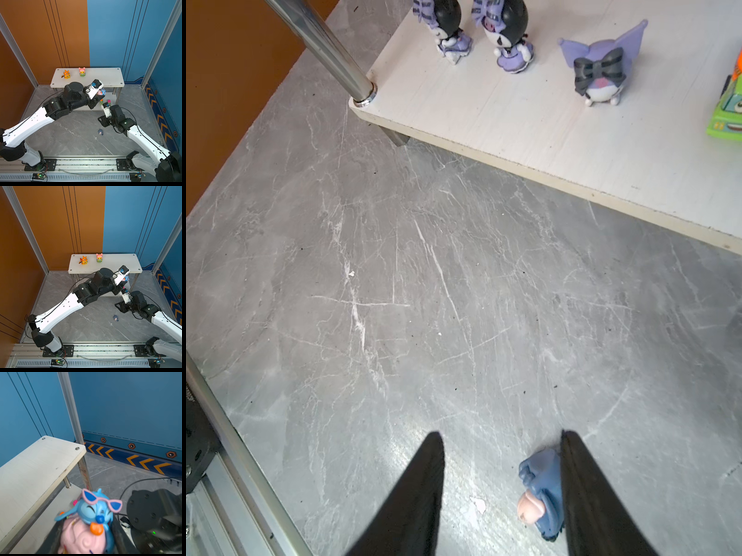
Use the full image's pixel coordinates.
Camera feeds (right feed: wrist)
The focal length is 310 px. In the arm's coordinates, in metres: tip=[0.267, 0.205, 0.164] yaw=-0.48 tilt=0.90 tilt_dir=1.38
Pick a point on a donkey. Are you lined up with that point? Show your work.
Donkey: at (540, 495)
Where the gripper would land, going straight down: (574, 424)
Error right in the picture ~ -0.020 m
Error up in the picture ~ -0.037 m
Picture right, in the arm's axes = (cos(yaw), sin(yaw)) = (cos(-0.48), sin(-0.48)) = (0.887, -0.462)
Picture up, in the arm's axes = (-sin(yaw), cos(yaw)) = (0.462, 0.887)
Move = error right * picture right + error up * picture up = -0.020 * (0.887, -0.462) + (-0.037) * (0.462, 0.887) = (-0.035, -0.024) m
Goal = tip + move = (0.267, 0.205) + (-0.035, -0.024) = (0.232, 0.181) m
Distance to move = sqrt((-0.035)**2 + (-0.024)**2) = 0.042 m
Lined up (within 0.02 m)? 0.042 >= 0.02, so no
